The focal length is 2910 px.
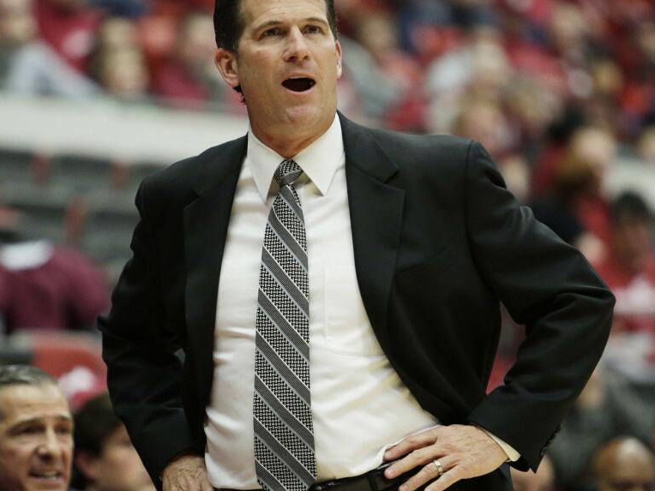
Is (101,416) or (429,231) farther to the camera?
(101,416)

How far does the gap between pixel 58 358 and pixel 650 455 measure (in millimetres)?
2416

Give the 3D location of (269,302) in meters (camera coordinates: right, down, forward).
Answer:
(-0.09, 0.09, 4.73)

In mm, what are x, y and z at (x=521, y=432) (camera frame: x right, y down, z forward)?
(309, 297, 4634)

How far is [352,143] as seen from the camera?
198 inches

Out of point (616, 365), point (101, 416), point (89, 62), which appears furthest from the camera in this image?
point (89, 62)

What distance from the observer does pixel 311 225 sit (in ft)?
16.0

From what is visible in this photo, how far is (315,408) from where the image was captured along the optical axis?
4652 millimetres

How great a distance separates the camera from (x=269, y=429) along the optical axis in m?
4.67

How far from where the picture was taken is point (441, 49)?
21361 millimetres

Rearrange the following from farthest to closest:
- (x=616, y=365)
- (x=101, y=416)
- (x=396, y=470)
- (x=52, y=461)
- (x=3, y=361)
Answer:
(x=616, y=365) > (x=3, y=361) > (x=101, y=416) > (x=52, y=461) > (x=396, y=470)

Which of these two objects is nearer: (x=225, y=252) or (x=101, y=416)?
(x=225, y=252)

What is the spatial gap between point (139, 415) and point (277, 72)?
0.72m

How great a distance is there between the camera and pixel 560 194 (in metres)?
14.5

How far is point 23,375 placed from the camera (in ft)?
23.0

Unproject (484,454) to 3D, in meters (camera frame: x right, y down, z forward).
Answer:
(0.25, 0.33, 4.62)

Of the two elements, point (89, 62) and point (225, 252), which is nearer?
point (225, 252)

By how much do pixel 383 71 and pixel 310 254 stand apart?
50.3 feet

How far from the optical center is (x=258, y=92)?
4.89 metres

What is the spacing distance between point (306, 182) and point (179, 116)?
39.0 ft

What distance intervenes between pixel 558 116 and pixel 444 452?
1420 cm

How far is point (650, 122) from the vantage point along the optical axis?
21771 millimetres

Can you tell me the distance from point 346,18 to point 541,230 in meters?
16.0
